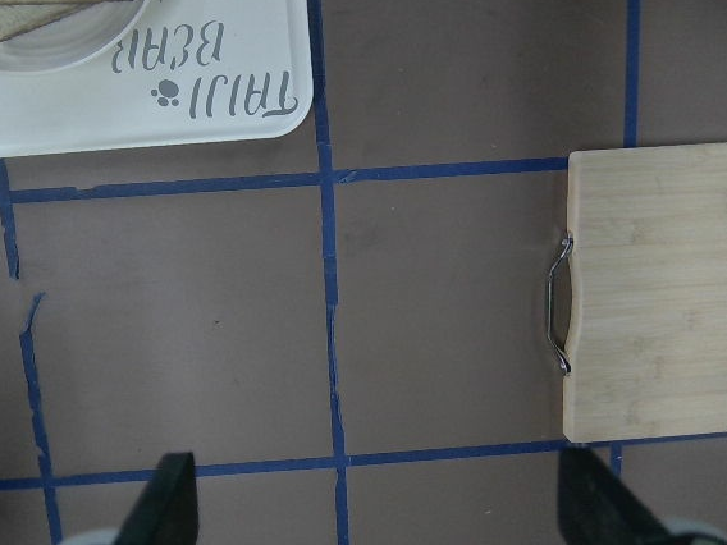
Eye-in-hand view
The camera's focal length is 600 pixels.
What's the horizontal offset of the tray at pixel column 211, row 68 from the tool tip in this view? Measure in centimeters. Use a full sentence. To line the gripper up with the tray at pixel column 211, row 68, it needs to move 9.9 cm to the left.
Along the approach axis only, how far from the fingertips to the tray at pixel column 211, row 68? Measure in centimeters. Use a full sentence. The approach depth from the fingertips to the tray at pixel column 211, row 68 is about 29.7 cm.
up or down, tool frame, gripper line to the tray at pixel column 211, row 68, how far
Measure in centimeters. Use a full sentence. Aligning the fingers with the tray at pixel column 211, row 68, as seen in the wrist camera, takes a vertical move of 15.8 cm up.
